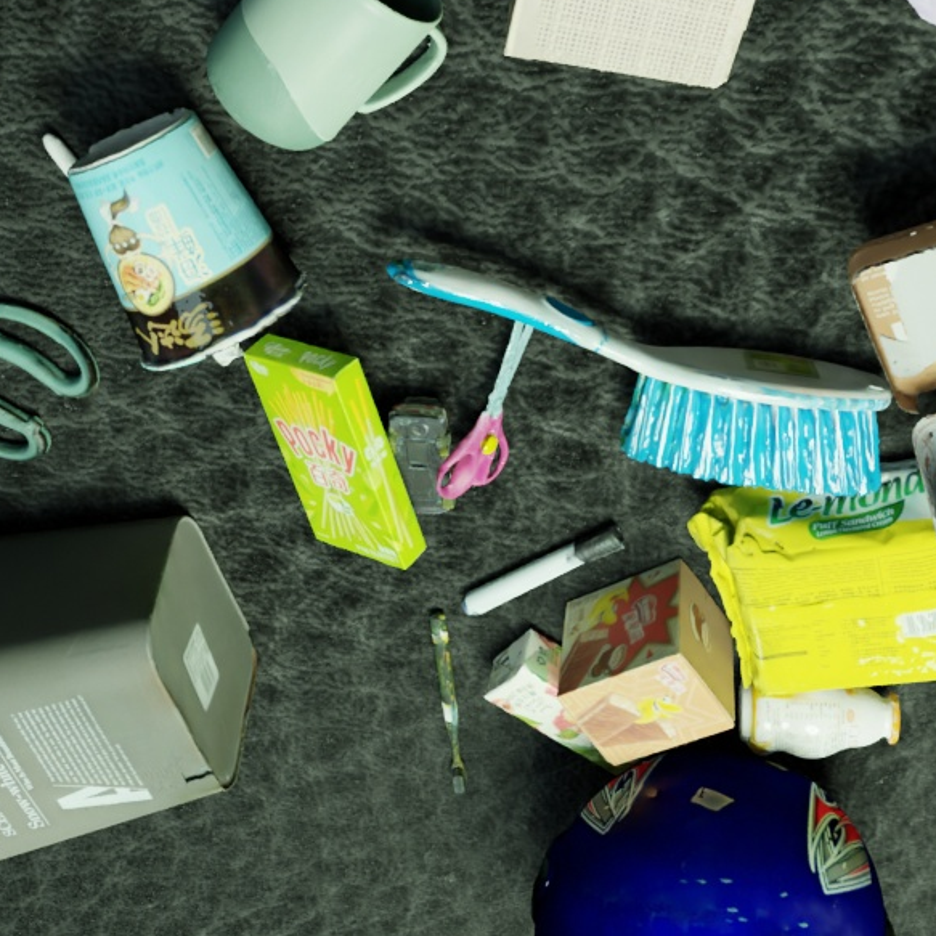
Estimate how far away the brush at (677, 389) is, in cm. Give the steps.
Opposite edges: (387, 274), (890, 405)
True size across the view ≈ 30.9 cm
Apparent size = √((890 − 387)² + (405 − 274)²) = 520 px
Focal length ≈ 1470 px
Distance from the camera = focal length × true size / apparent size = 1470 × 30.9 / 520 = 87.4 cm
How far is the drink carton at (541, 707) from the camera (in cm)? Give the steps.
Opposite edges: (486, 691), (613, 768)
True size across the view ≈ 10.8 cm
Apparent size = √((613 − 486)² + (768 − 691)²) = 149 px
Distance from the camera = focal length × true size / apparent size = 1470 × 10.8 / 149 = 106.6 cm
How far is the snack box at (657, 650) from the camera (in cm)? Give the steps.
Opposite edges: (557, 696), (732, 639)
True size across the view ≈ 12.5 cm
Apparent size = √((732 − 557)² + (696 − 639)²) = 184 px
Distance from the camera = focal length × true size / apparent size = 1470 × 12.5 / 184 = 99.9 cm
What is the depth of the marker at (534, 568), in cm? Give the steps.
Opposite edges: (462, 608), (621, 534)
True size across the view ≈ 12.1 cm
Apparent size = √((621 − 462)² + (608 − 534)²) = 175 px
Distance from the camera = focal length × true size / apparent size = 1470 × 12.1 / 175 = 101.6 cm
